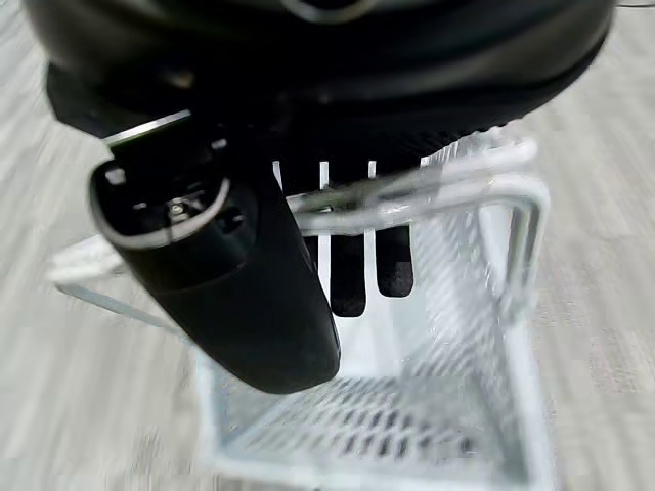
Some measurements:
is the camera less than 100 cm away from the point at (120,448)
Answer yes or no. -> yes
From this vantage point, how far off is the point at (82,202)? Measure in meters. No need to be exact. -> 0.88
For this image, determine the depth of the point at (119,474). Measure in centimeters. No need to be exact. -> 57
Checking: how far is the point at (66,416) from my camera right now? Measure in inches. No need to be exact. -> 25
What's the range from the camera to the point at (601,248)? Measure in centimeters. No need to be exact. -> 60
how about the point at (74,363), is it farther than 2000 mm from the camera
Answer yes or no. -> no
